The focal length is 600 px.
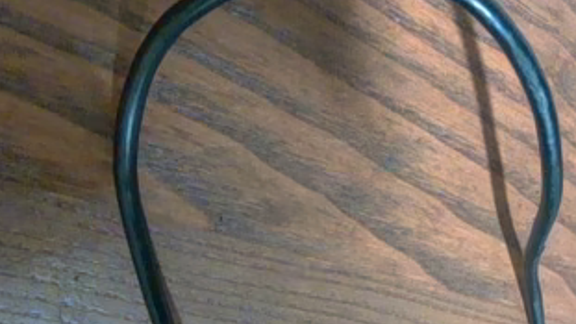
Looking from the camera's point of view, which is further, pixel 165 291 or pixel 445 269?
pixel 445 269

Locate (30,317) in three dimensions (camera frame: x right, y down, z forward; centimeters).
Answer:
(-5.3, 3.2, 12.5)

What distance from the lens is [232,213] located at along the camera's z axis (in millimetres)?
141

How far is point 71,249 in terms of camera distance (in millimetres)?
126

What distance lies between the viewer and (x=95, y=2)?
12.2cm

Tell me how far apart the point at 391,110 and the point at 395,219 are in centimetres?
3.0

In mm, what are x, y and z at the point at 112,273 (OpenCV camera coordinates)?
(-38, 24, 131)

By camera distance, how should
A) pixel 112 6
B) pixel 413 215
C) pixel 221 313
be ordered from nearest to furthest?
pixel 112 6
pixel 221 313
pixel 413 215

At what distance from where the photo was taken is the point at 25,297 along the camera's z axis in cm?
12.4

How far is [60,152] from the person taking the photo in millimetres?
123

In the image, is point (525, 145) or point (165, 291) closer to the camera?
point (165, 291)

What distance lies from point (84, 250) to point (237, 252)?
3.5 centimetres

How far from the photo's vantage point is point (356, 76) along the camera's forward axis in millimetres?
150

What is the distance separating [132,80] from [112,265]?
39 mm

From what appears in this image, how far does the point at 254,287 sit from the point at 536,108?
0.10 m

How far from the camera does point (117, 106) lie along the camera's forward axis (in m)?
0.13

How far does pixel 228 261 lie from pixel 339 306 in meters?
0.04

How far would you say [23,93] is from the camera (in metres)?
0.12

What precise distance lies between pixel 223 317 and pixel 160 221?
2.9cm

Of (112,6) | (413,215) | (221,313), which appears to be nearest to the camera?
(112,6)

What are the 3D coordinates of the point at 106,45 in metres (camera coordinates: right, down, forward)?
(-0.036, -0.023, 0.124)

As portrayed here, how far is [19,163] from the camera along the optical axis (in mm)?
120

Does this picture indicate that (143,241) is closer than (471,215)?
Yes
